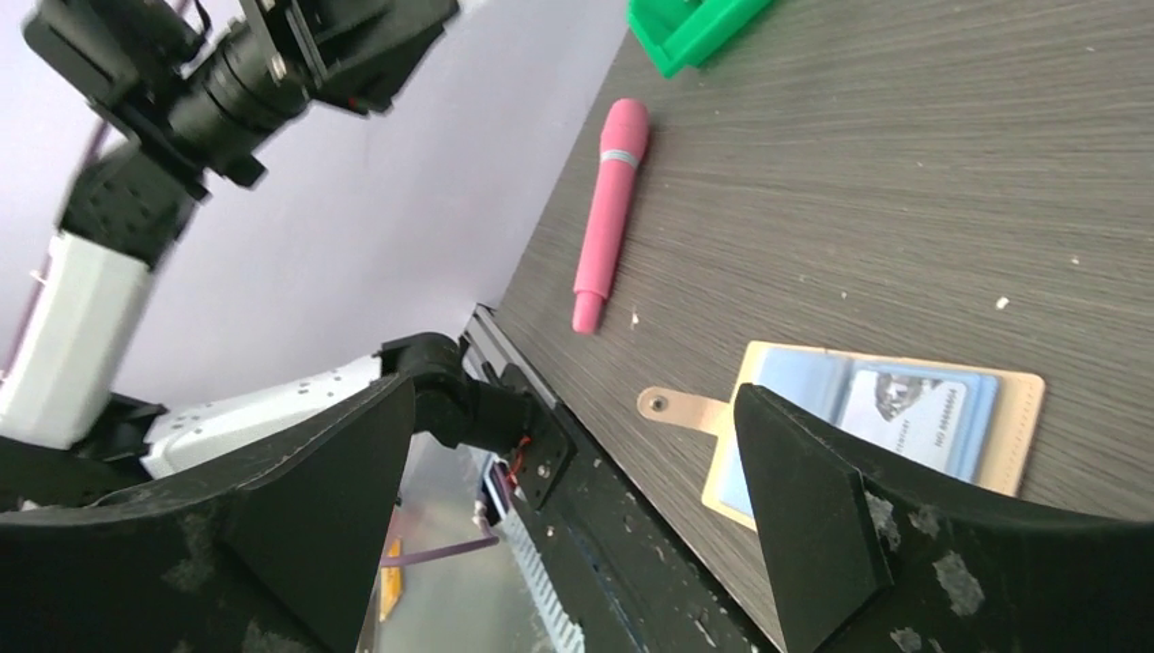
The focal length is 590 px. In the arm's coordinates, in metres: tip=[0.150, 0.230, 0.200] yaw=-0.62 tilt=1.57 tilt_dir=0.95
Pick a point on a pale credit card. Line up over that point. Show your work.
Pale credit card: pixel (900, 408)
Going straight down, the gripper lands at: (965, 543)
Offset right in the picture ≈ 0.000 m
Offset up in the picture ≈ 0.059 m
Picture right, in the arm's axes = (cos(yaw), sin(yaw)) = (cos(-0.62), sin(-0.62)) = (0.814, -0.581)
Picture up, in the arm's axes = (-sin(yaw), cos(yaw)) = (0.581, 0.814)
Move = offset right × picture right + offset up × picture up = 0.000 × (0.814, -0.581) + 0.059 × (0.581, 0.814) = (0.034, 0.048) m
Goal = tip + move = (0.150, 0.230) + (0.034, 0.048) = (0.184, 0.278) m
Length of the move = √(0.034² + 0.048²) = 0.059 m
Already lined up (within 0.02 m)? 0.059 ≥ 0.02, so no
